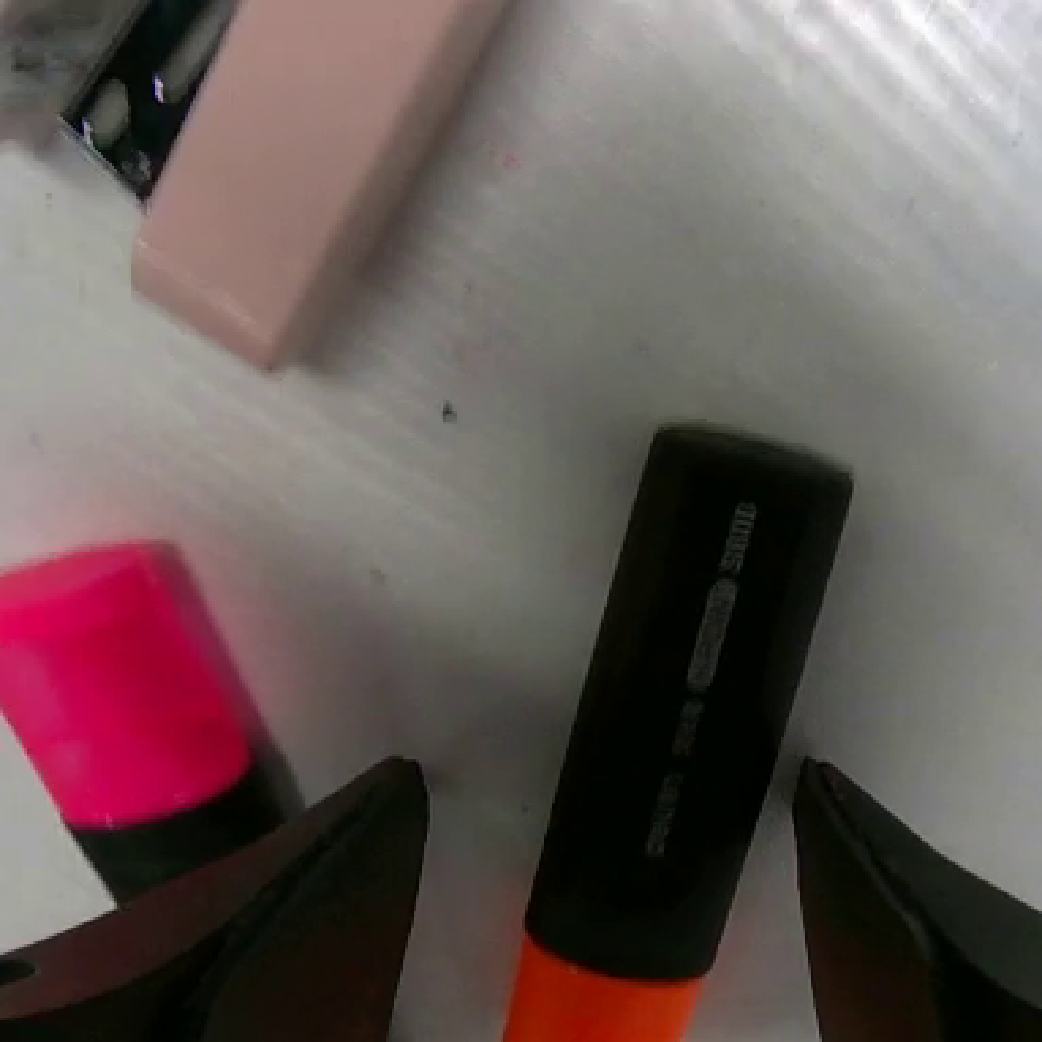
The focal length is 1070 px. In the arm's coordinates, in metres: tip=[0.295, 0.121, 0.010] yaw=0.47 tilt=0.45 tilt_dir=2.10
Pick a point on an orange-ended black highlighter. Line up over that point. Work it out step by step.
Orange-ended black highlighter: at (741, 515)
Going straight down, the gripper lands at: (608, 785)
Gap right in the image: about 0.016 m
Gap up in the image: about 0.043 m
Image right, in the arm's axes = (cos(yaw), sin(yaw)) = (cos(0.47), sin(0.47)) = (0.892, 0.453)
Image up, in the arm's axes = (-sin(yaw), cos(yaw)) = (-0.453, 0.892)
Move = gap right * image right + gap up * image up = 0.016 * (0.892, 0.453) + 0.043 * (-0.453, 0.892) = (-0.005, 0.046) m
Target = tip + move = (0.295, 0.121) + (-0.005, 0.046) = (0.290, 0.167) m
Length of the move = sqrt((-0.005)^2 + 0.046^2) = 0.046 m
Already lined up (within 0.02 m)? 0.046 >= 0.02, so no
